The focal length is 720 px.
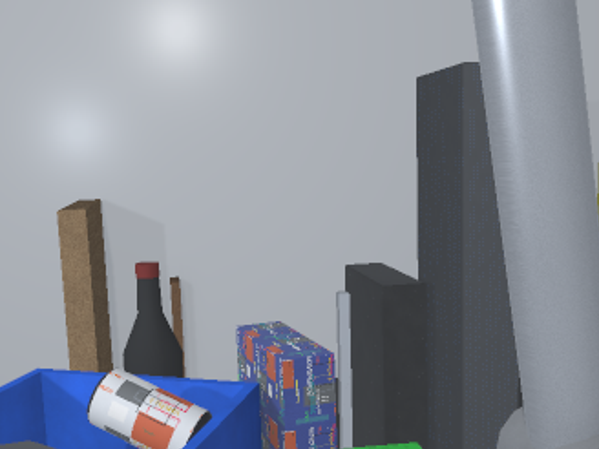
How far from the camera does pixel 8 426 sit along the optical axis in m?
0.809

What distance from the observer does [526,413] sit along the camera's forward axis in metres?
0.527

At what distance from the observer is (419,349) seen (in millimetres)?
2362

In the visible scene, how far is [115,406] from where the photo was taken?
72.4cm

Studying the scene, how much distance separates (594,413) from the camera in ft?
1.626
